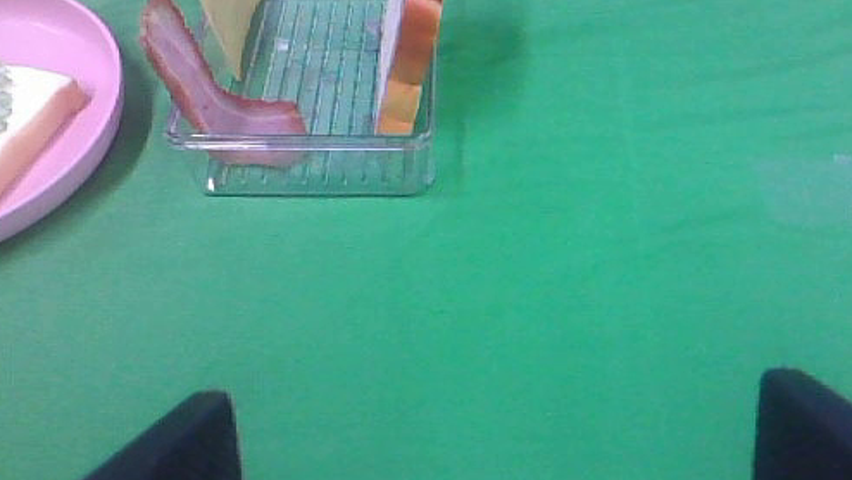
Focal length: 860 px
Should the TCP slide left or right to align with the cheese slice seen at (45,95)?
left
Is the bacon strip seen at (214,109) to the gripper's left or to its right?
left
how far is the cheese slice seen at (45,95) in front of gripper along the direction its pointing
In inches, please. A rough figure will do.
approximately 15in
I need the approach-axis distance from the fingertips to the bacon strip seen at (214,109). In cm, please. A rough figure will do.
approximately 36cm
